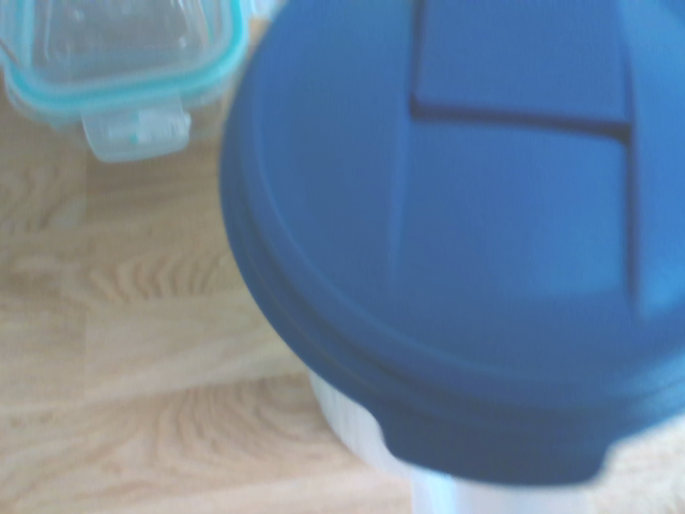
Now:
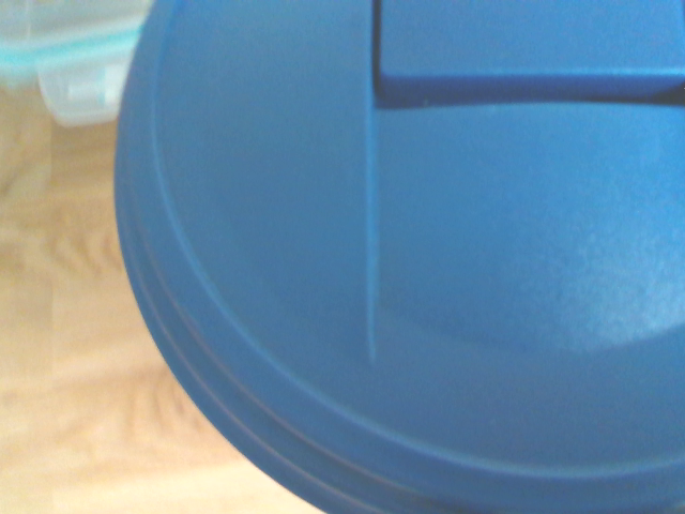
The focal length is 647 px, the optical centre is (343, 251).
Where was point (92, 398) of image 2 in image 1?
[120, 421]
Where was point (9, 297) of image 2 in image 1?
[44, 323]
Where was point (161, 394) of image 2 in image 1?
[184, 418]
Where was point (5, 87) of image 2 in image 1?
[45, 125]
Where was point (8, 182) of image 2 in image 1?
[45, 215]
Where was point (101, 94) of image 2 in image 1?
[134, 135]
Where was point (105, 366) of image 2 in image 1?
[132, 390]
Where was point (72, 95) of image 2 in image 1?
[110, 135]
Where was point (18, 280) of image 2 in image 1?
[53, 307]
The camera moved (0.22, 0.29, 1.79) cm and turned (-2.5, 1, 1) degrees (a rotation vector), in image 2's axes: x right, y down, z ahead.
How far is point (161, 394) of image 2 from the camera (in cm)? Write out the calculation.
Match in image 1: (184, 418)
Lens distortion: small
Without the rotation = (184, 418) rotated by (2.5, -1, -1) degrees = (176, 392)
Disparity in x = 176 - 161 = 15 px
Pixels from centre = 176 - 343 = -167 px
Depth = (focal length × move right - pixels from centre × move ahead) / disparity = (647 × 0.22 - (-167) × 1.79) / 15 = (142.34 - (-298.93)) / 15 = 441.27 / 15 = 29.4 cm
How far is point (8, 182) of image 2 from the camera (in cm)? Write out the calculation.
Match in image 1: (45, 215)
Lens distortion: small
Without the rotation = (45, 215) rotated by (2.5, -1, -1) degrees = (29, 192)
Disparity in x = 29 - 8 = 21 px
Pixels from centre = 29 - 343 = -314 px
Depth = (focal length × move right - pixels from centre × move ahead) / disparity = (647 × 0.22 - (-314) × 1.79) / 21 = (142.34 - (-562.06)) / 21 = 704.4 / 21 = 33.5 cm
